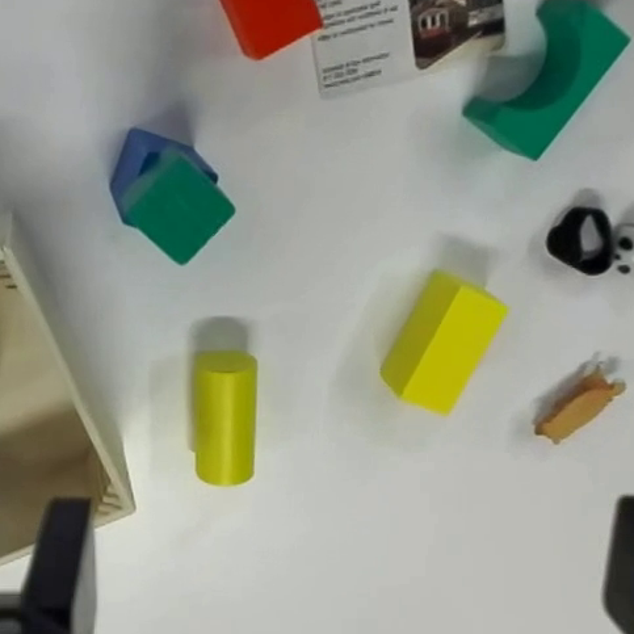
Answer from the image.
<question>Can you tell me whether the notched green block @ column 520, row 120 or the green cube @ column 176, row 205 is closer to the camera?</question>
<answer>The green cube</answer>
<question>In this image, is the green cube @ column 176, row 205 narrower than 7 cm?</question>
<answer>Yes</answer>
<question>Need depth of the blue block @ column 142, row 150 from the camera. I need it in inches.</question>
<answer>14.7 in</answer>
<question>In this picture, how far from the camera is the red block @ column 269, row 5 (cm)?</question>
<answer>37.3 cm</answer>
